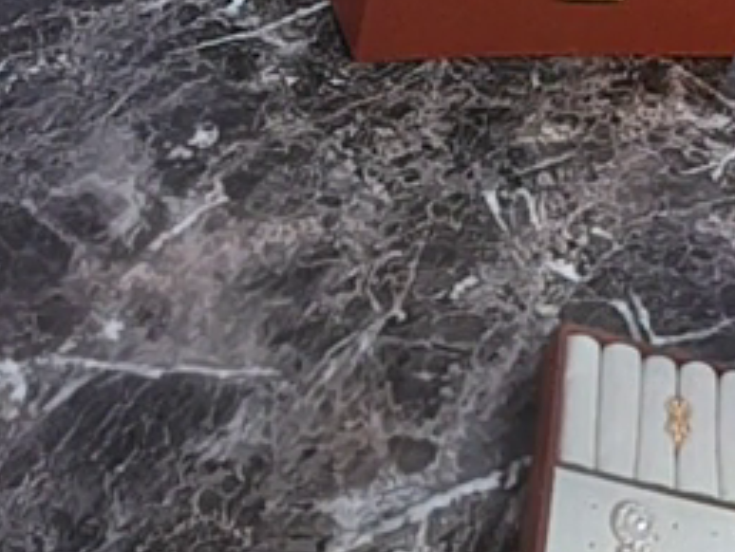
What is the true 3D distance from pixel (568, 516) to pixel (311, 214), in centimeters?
About 16.6cm.
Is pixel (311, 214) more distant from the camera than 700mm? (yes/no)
no
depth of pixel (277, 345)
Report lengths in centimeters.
Somewhere near 35.6cm.
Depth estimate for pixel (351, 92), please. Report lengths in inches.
Roughly 17.9in from the viewpoint.
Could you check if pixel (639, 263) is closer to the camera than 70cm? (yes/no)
yes
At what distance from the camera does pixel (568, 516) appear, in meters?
Maybe 0.299m.
